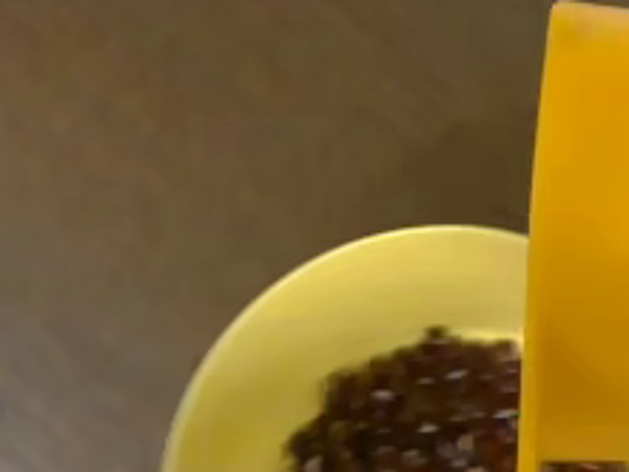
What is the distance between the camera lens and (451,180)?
33.1cm

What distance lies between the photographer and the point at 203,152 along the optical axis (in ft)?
1.191

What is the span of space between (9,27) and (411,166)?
0.180 m

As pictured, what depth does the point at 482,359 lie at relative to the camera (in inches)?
9.77

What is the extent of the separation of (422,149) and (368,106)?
2.9 cm

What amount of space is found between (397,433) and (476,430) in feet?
0.069

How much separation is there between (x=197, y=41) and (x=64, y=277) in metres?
0.106

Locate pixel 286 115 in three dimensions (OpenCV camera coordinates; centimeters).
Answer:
(-0.8, -4.5, 36.1)

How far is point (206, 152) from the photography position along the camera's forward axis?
1.190 feet

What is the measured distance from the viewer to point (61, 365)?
1.106 feet

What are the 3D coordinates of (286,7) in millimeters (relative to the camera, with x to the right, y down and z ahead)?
(-9, -91, 386)

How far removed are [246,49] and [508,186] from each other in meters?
0.121

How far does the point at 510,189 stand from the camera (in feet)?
1.058

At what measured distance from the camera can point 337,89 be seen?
1.185 ft

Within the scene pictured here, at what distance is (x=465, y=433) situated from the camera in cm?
23.9

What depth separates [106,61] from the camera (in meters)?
0.394

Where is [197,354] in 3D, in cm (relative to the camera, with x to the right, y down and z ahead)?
(-3.7, 4.0, 32.5)

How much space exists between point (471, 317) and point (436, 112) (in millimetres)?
121
